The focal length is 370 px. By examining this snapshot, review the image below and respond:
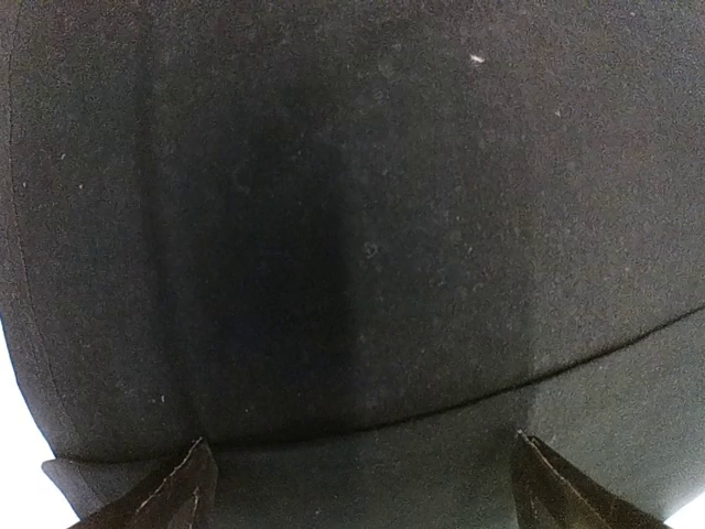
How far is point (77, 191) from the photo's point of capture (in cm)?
7.8

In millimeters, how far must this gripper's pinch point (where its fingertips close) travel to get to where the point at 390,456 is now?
9

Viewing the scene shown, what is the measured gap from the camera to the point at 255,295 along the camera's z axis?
0.086 m

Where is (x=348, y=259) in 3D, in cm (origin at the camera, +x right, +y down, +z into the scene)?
(-0.3, -0.3, 8.7)

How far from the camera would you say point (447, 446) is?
0.099m

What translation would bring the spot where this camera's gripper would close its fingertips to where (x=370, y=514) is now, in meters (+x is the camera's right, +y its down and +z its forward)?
(0.003, 0.024, 0.009)

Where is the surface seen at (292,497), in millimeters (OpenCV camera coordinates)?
(-20, 68, 97)

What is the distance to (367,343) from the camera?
0.091 m

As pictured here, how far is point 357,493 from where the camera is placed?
0.326 feet

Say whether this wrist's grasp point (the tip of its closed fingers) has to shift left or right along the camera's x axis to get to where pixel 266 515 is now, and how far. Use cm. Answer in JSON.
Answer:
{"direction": "left", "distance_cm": 3.1}

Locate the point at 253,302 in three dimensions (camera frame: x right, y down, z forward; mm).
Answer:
(-25, 7, 86)

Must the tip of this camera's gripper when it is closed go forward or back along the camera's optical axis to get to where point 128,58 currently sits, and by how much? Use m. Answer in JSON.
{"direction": "back", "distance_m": 0.019}

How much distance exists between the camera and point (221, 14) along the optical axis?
75 millimetres

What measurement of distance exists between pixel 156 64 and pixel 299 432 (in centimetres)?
10.4

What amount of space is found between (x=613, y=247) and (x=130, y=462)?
16.5 centimetres

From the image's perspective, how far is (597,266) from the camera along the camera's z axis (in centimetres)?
9.5

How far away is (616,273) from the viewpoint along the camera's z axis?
97mm

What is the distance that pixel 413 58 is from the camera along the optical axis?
81mm

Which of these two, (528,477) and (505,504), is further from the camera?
(505,504)

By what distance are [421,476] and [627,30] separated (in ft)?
0.528

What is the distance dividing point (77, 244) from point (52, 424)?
66mm

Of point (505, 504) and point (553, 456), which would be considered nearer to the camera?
point (553, 456)

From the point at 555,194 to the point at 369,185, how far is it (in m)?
0.051

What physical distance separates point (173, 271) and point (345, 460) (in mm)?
69

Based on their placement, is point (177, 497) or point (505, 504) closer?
point (177, 497)
